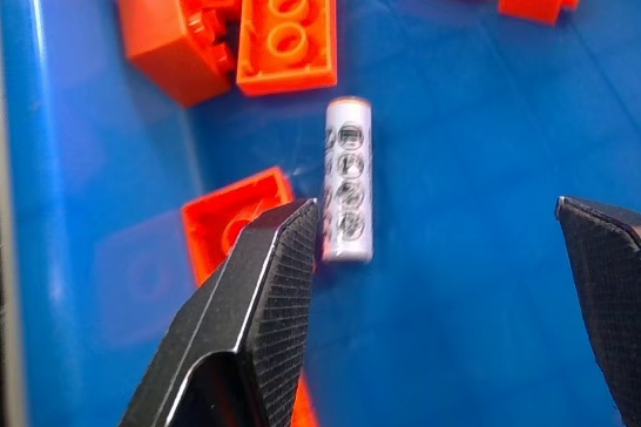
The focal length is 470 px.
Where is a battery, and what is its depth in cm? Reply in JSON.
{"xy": [348, 163], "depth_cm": 12.7}
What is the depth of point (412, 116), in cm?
14.5
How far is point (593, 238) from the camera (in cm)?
8.5
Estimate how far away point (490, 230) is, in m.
0.130
